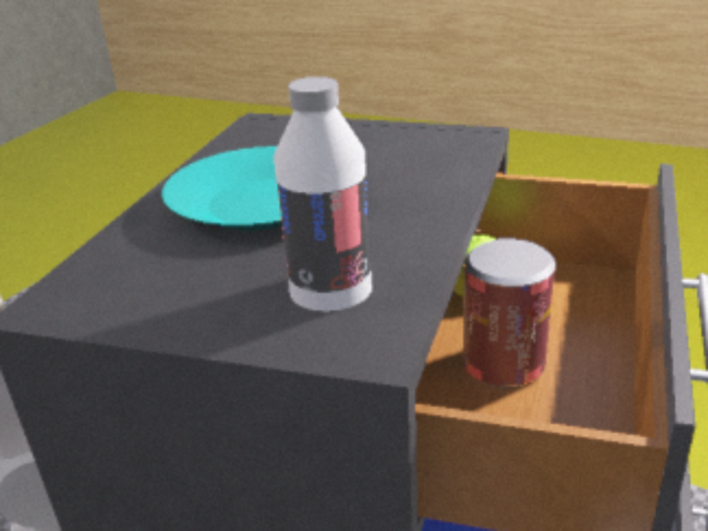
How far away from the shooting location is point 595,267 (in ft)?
2.748

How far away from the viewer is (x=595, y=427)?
62.0cm

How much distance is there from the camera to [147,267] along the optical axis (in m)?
0.611

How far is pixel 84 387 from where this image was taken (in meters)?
0.549

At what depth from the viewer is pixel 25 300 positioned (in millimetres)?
578

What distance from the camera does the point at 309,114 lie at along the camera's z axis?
491mm

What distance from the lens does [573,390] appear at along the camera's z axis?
0.662m
